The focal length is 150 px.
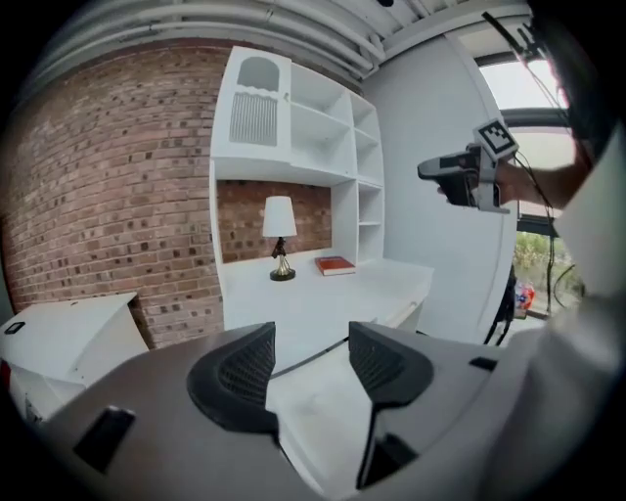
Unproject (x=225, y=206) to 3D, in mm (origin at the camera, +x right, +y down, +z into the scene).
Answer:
(-471, -232, 713)

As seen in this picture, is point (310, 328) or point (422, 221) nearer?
point (310, 328)

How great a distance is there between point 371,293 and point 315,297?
0.214 metres

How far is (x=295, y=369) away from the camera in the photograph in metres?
0.343

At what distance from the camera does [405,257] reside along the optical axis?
114.9 centimetres

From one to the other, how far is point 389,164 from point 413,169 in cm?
23.6

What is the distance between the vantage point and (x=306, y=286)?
2.014 feet

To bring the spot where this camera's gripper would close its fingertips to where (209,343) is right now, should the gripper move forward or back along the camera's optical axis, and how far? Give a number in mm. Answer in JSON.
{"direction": "back", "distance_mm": 54}

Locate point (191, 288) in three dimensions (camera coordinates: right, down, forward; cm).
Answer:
(-66.8, 21.1, 66.4)

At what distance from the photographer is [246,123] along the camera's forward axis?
42.7 centimetres

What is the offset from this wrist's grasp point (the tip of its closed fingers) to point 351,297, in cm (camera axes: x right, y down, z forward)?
(13.0, 11.9, 39.5)

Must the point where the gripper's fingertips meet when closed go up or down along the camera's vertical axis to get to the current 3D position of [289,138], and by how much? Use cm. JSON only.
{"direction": "up", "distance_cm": 51.0}

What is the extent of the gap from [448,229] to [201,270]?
1.604 meters

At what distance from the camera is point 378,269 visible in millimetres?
787

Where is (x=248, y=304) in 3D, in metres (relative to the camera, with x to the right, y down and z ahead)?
(-0.220, 0.189, 0.467)

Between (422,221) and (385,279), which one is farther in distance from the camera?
(422,221)

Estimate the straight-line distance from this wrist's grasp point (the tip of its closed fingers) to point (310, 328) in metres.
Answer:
0.290

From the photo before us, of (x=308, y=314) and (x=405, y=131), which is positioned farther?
(x=405, y=131)

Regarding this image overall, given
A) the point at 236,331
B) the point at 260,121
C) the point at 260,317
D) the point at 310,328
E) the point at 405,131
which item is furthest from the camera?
the point at 405,131

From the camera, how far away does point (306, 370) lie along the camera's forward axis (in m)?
0.355

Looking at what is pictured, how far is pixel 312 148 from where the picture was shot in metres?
0.863

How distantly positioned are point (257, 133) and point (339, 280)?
27.77 inches

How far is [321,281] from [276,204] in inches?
15.67

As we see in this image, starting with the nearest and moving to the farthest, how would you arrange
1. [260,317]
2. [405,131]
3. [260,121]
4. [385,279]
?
[260,317], [260,121], [385,279], [405,131]

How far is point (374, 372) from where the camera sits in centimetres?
6.4

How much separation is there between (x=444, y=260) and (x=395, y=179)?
0.789 m

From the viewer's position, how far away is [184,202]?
59.5cm
